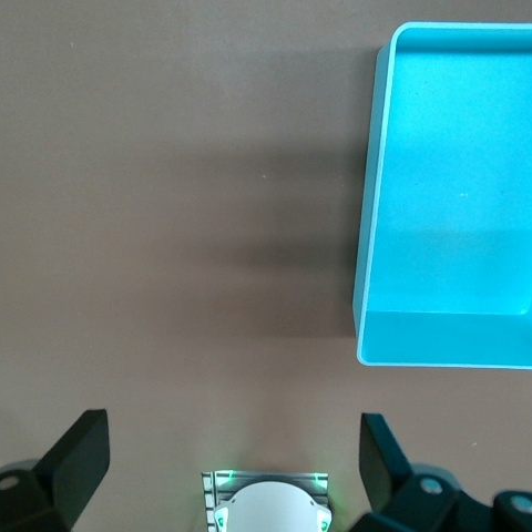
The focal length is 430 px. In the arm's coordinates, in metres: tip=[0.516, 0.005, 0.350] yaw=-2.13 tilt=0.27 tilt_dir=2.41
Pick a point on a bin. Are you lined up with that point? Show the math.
Bin: pixel (463, 339)
Spot straight below the gripper: (267, 203)
Error right in the picture ≈ 0.224 m
Error up in the picture ≈ -0.144 m
Picture right, in the arm's axes = (cos(yaw), sin(yaw)) = (cos(-2.13), sin(-2.13)) = (-0.531, -0.848)
Picture up, in the arm's axes = (-sin(yaw), cos(yaw)) = (0.848, -0.531)
Move = error right × picture right + error up × picture up = 0.224 × (-0.531, -0.848) + (-0.144) × (0.848, -0.531) = (-0.241, -0.113) m
New position = tip + move = (0.516, 0.005) + (-0.241, -0.113) = (0.275, -0.108) m
Length of the move = √((-0.241)² + (-0.113)²) = 0.266 m
Lined up (within 0.02 m)? 0.266 ≥ 0.02, so no
